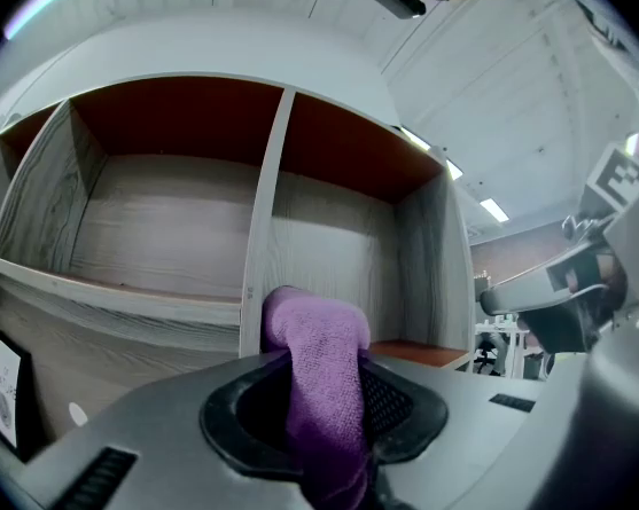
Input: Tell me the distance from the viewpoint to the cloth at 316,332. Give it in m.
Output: 0.090 meters
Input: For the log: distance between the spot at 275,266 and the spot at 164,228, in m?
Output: 0.163 meters
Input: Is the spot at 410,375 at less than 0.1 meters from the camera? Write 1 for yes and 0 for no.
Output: 1
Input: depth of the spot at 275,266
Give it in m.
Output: 0.230 meters
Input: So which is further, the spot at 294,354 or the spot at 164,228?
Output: the spot at 164,228
